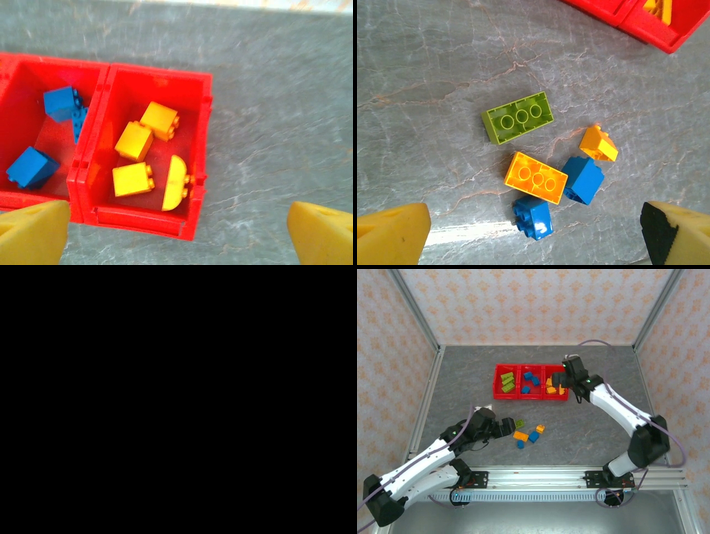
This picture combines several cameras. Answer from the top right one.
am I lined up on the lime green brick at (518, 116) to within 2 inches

Yep.

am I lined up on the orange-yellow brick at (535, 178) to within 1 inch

Nope.

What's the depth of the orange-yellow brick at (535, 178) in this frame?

About 8.4 inches.

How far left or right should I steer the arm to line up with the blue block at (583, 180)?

Right 2.1 inches.

